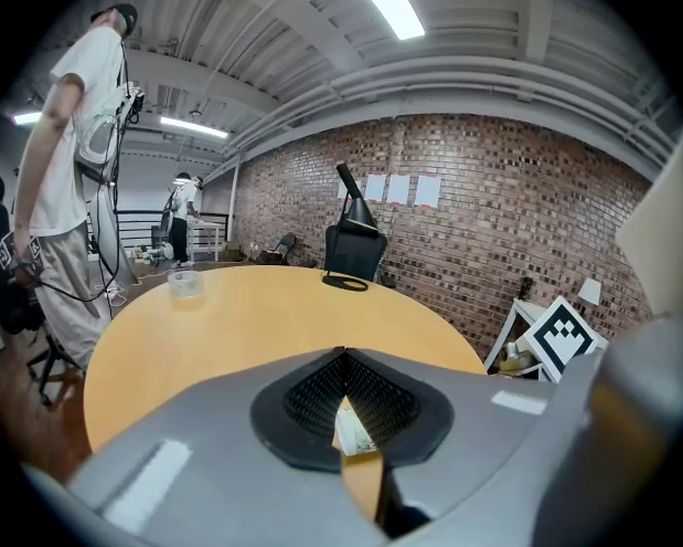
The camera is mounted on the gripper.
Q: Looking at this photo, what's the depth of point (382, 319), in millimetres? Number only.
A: 515
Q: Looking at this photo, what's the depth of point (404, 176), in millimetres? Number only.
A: 1525
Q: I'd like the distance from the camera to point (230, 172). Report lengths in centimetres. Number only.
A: 400.8
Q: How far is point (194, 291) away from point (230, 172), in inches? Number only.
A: 218.5
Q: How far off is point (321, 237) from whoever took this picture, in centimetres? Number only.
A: 229.2
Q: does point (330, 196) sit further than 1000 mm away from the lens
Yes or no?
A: Yes
